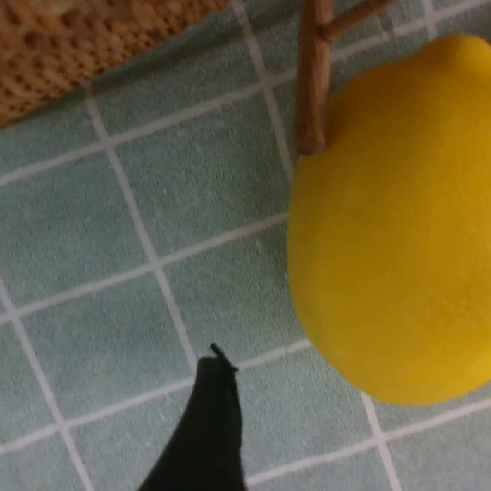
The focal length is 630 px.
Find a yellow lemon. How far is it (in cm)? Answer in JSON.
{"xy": [432, 199], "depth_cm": 13.3}
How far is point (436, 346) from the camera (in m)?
0.140
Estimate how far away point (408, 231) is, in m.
0.135
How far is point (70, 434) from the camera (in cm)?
20.7
